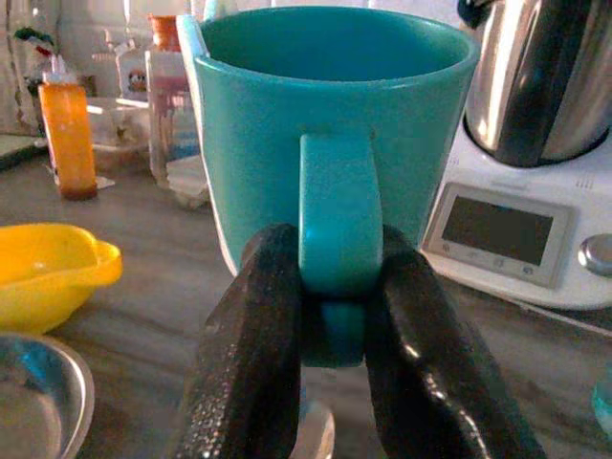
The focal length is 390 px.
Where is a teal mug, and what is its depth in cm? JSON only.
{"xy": [335, 104], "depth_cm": 8.2}
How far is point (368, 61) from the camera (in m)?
0.152
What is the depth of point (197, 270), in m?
0.370
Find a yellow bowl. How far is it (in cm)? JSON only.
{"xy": [71, 257], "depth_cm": 31.0}
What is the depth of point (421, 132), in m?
0.096
